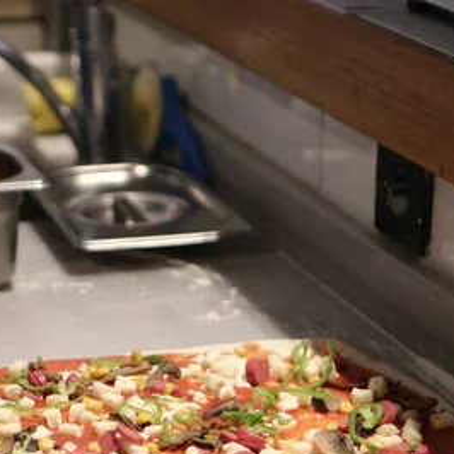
In this image, which is closer: the point at x=299, y=381 or the point at x=77, y=116?
[a] the point at x=299, y=381 [b] the point at x=77, y=116
a
Please report the distance between the lens and the stainless steel tray.
[a] 2.66 meters [b] 1.75 meters
b
Estimate the true distance between the stainless steel tray @ x=135, y=207 and the point at x=405, y=306.
[a] 0.21 meters [b] 0.30 meters
b
Checking: how far is the point at x=417, y=267 from my camera right now?
[a] 1.06 meters [b] 2.20 meters [c] 1.53 meters
c
Less than 0.7 meters between the lens and the point at x=405, y=306?
[a] No [b] Yes
a
What's the distance between the point at x=77, y=116 and the point at x=417, y=267?
[a] 1.07 meters [b] 0.50 meters [c] 2.28 meters
b
